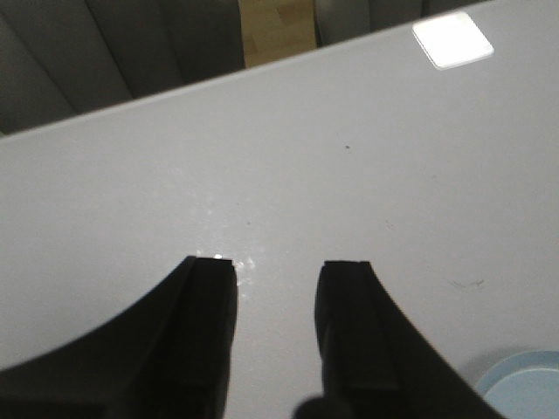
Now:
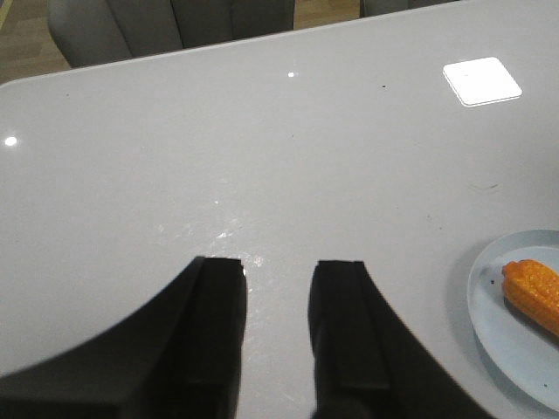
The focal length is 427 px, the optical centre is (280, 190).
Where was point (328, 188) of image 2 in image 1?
[285, 290]
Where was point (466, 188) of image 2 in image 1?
[444, 283]
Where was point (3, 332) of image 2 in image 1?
out of view
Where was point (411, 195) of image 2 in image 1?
hidden
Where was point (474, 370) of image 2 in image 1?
out of view
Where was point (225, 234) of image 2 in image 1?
hidden
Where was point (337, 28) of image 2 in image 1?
[286, 59]
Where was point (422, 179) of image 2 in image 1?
[392, 272]
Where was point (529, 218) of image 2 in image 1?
[516, 321]
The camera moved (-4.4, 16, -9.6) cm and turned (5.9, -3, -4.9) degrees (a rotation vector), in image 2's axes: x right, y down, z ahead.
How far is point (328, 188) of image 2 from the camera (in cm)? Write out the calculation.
In image 1: (285, 290)
Lens distortion: small
Without the rotation = (285, 290) rotated by (-5.9, 3, 4.9) degrees = (297, 339)
Disparity in y = 339 - 188 = 151 px
Pixels from centre = 339 - 190 = 149 px
Depth = (focal length × move down - pixels from centre × move ahead) / disparity = (427 × 16 - 149 × (-9.6)) / 151 = (6832 - (-1430.4)) / 151 = 8262.4 / 151 = 54.7 cm
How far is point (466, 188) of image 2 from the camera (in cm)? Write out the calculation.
In image 1: (444, 283)
Lens distortion: small
Without the rotation = (444, 283) rotated by (-5.9, 3, 4.9) degrees = (465, 348)
Disparity in y = 348 - 188 = 160 px
Pixels from centre = 348 - 190 = 158 px
Depth = (focal length × move down - pixels from centre × move ahead) / disparity = (427 × 16 - 158 × (-9.6)) / 160 = (6832 - (-1516.8)) / 160 = 8348.8 / 160 = 52.2 cm
